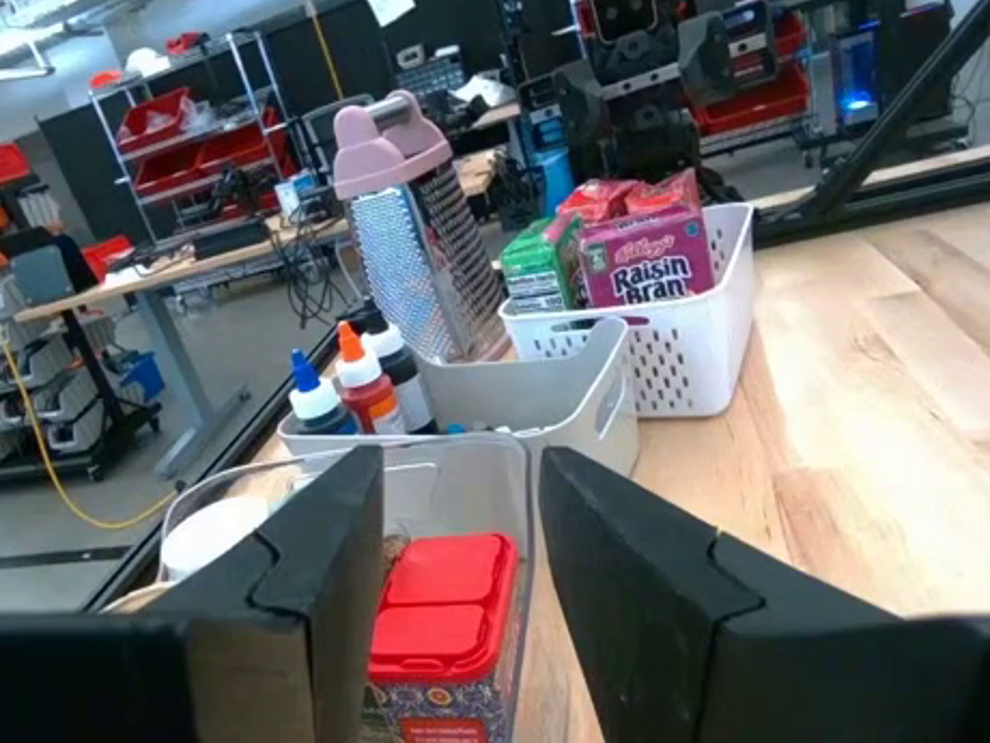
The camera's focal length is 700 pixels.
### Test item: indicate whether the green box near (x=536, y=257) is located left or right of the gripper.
right

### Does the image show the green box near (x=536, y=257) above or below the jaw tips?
above

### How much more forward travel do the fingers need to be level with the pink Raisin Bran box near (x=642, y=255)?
33.5 centimeters

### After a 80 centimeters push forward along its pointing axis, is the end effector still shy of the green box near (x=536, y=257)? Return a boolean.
false

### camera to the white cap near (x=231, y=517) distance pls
28.1 centimeters

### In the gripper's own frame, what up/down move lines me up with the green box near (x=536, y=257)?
down: 3.6 centimeters

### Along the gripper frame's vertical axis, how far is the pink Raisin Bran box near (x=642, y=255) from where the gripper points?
down: 3.0 centimeters

